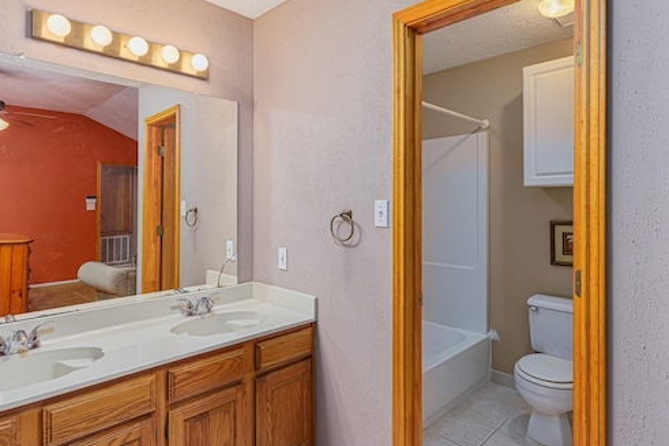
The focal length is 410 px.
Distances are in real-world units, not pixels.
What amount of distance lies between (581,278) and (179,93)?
1984mm

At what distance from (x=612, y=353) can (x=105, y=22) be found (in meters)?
2.36

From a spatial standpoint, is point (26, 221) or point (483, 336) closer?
point (26, 221)

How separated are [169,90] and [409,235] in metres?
1.42

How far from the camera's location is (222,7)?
2246 millimetres

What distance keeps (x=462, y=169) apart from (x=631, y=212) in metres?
2.06

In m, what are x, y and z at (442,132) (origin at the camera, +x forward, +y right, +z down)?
(3.35, 0.88, -0.74)

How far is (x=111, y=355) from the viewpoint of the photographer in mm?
1574

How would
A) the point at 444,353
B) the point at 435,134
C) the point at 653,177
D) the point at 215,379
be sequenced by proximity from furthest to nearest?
the point at 435,134
the point at 444,353
the point at 215,379
the point at 653,177

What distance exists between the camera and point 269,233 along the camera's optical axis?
2380 mm

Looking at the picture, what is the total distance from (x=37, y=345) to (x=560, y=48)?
3318 millimetres

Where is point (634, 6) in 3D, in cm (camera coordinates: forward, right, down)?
(115, 85, -62)

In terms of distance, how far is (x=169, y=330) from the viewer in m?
1.94

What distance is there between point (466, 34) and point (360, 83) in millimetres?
1172

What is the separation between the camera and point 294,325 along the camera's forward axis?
2.03m

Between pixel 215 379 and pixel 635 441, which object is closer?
pixel 635 441

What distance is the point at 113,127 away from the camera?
1951 mm

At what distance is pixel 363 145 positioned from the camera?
1.88m

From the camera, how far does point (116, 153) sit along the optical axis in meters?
1.97

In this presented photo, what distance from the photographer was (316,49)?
6.74 feet

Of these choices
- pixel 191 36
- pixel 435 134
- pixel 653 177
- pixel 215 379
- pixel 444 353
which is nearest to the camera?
pixel 653 177

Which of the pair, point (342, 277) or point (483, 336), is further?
point (483, 336)

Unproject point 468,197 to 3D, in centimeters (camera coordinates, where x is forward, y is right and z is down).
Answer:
(319, 104, -20)
